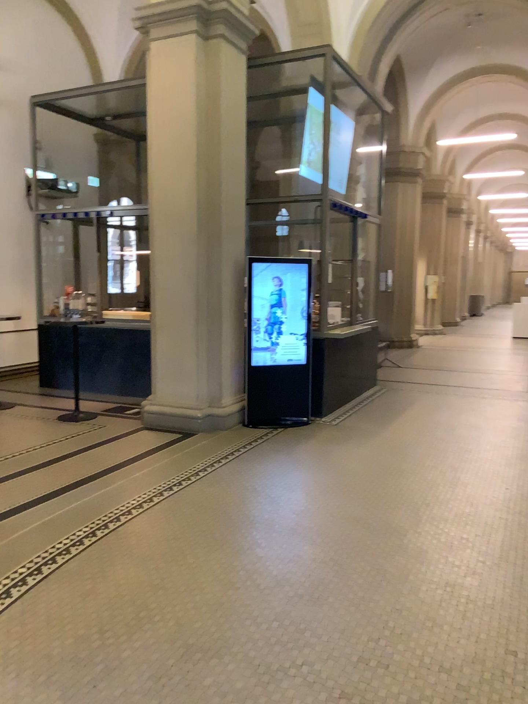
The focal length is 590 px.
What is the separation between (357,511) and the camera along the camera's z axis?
12.9 ft

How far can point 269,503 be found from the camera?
407 centimetres

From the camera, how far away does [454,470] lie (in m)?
4.66

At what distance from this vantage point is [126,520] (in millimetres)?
3744

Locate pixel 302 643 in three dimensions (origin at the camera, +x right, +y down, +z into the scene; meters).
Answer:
(0.17, 1.27, 2.49)

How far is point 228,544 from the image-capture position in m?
3.42

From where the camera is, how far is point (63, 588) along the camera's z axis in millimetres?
2914

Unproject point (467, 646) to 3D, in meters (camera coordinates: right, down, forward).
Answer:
(0.87, 1.28, 2.49)

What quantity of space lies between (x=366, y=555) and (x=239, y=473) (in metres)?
1.62

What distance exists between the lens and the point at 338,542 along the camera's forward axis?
348cm

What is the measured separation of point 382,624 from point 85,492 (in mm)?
2420

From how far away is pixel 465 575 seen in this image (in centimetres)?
311

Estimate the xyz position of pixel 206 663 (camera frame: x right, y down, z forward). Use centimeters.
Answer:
(-23, 128, 236)

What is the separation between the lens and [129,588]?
2918 millimetres

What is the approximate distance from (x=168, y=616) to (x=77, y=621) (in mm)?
404
